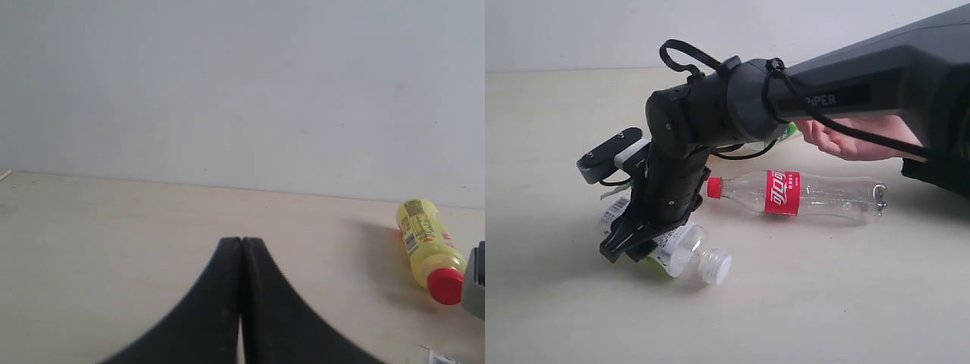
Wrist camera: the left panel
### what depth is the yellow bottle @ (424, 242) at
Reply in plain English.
It's roughly 48.7 centimetres from the lens.

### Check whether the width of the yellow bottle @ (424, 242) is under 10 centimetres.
yes

